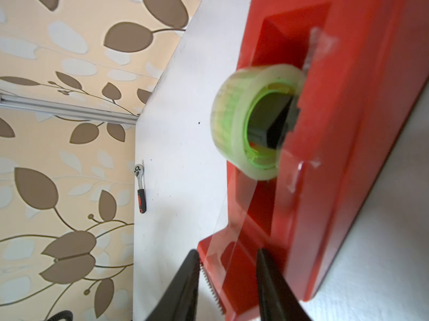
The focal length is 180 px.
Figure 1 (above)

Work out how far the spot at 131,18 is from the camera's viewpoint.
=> 35.4 centimeters
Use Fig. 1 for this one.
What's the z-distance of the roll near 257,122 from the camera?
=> 6.7 centimeters
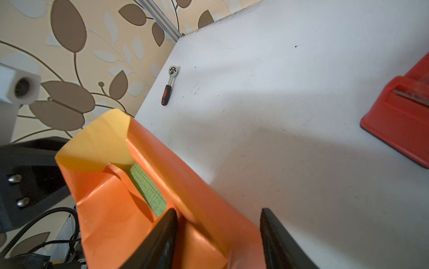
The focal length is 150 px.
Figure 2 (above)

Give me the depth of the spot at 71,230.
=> 49.0 centimeters
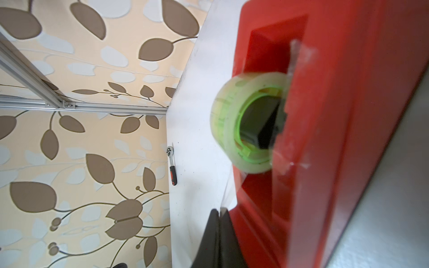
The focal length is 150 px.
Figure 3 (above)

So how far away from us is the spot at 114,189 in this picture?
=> 67.2 centimeters
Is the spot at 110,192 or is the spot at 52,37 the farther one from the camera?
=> the spot at 110,192
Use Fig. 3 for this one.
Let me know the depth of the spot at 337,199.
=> 7.1 centimeters
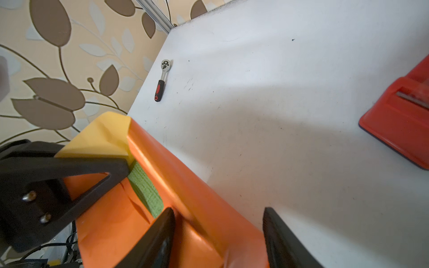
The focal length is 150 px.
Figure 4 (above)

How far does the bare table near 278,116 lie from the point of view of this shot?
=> 22.0 centimeters
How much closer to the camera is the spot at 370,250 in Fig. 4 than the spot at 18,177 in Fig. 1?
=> 48.9 centimeters
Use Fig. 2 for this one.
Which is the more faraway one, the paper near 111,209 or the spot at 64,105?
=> the spot at 64,105
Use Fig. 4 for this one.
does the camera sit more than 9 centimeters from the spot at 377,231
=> yes
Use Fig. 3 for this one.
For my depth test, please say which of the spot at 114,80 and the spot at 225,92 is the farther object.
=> the spot at 114,80
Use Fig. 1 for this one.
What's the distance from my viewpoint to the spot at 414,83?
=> 6.6 centimeters
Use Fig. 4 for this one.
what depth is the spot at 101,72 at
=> 55.1 centimeters
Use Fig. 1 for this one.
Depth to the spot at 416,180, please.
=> 7.7 centimeters
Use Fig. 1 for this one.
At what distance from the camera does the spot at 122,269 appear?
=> 72.5 centimeters
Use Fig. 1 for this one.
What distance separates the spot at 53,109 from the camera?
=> 67.1 centimeters
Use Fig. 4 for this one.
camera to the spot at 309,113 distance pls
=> 19.6 centimeters
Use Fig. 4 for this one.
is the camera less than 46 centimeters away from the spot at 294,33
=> yes
